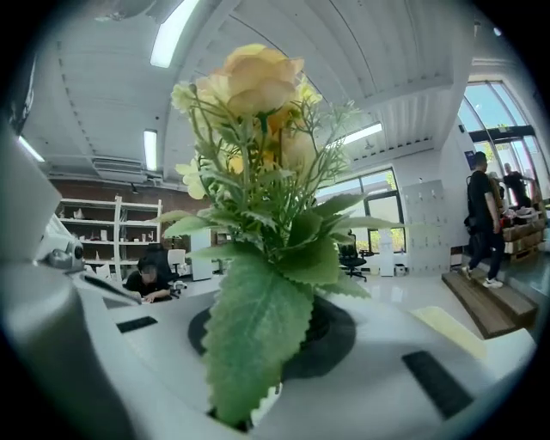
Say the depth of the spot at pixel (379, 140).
Along the camera's viewing axis, the spot at pixel (379, 140) is 208 centimeters out.
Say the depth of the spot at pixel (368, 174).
Along the camera's viewing axis, the spot at pixel (368, 174) is 299 centimeters out.
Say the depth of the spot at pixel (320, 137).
Along the camera's viewing axis, the spot at pixel (320, 137) is 219 centimeters out.
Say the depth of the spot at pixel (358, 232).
Along the camera's viewing axis, the spot at pixel (358, 232) is 311 centimeters out.
